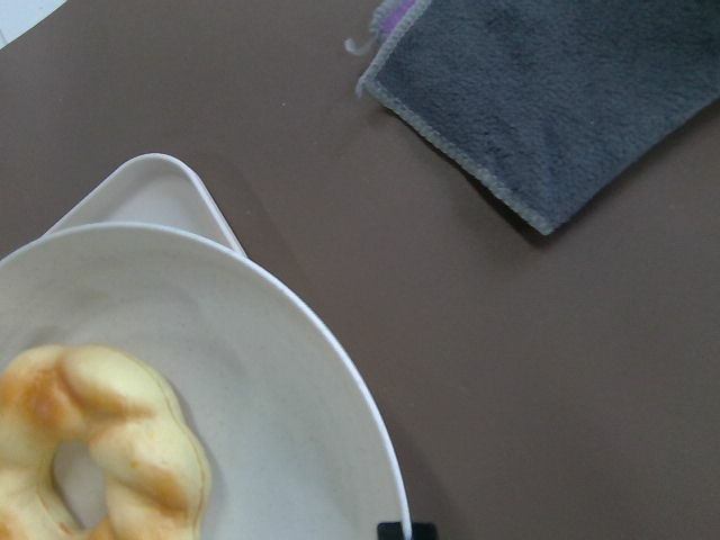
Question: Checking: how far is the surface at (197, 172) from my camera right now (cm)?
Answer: 28cm.

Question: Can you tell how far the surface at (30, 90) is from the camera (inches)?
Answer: 13in.

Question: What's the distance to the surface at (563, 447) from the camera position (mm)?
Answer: 216mm.

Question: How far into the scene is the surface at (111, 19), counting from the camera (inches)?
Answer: 12in.

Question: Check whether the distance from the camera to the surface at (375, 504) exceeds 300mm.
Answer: No.

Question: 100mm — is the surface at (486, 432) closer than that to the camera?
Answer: No.

